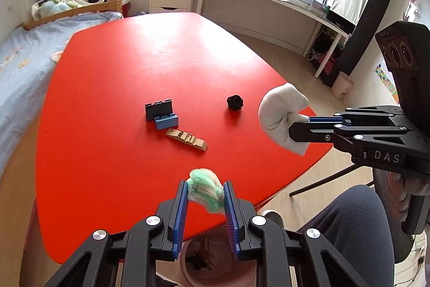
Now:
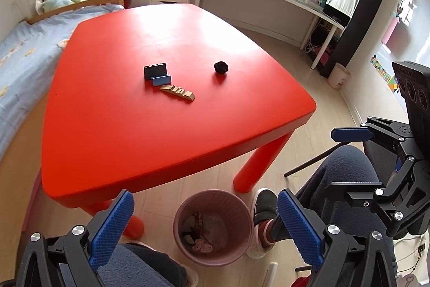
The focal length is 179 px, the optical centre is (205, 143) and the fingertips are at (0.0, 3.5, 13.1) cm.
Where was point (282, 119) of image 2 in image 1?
[301, 169]
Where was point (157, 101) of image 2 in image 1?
[163, 152]
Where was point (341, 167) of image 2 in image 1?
[354, 213]
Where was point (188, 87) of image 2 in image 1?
[199, 132]
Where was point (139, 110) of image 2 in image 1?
[142, 165]
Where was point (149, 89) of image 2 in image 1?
[153, 134]
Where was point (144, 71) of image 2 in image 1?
[146, 110]
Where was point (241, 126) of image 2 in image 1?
[259, 182]
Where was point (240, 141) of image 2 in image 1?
[258, 201]
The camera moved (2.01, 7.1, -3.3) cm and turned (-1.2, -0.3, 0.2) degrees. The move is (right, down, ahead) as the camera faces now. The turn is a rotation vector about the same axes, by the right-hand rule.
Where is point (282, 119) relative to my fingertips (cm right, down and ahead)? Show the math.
Same point in image 1: (301, 169)
Lens distortion: too large to triangulate
Depth ≈ 27.9 cm
Right of the camera ≈ 12.9 cm
Down from the camera ≈ -4.0 cm
From the fingertips = (right, down, depth) - fingertips = (12.9, -4.0, 27.9) - (0.0, 3.5, 13.1) = (12.9, -7.5, 14.8) cm
If I closed now, would that point be between the fingertips? no
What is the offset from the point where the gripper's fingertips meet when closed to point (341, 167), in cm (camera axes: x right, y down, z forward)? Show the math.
Same point in image 1: (354, 213)
Lens distortion: too large to triangulate
Depth ≈ 23.6 cm
Right of the camera ≈ 23.0 cm
Down from the camera ≈ 4.1 cm
From the fingertips = (right, down, depth) - fingertips = (23.0, 4.1, 23.6) - (0.0, 3.5, 13.1) = (23.0, 0.6, 10.5) cm
If I closed now, would that point be between the fingertips? no
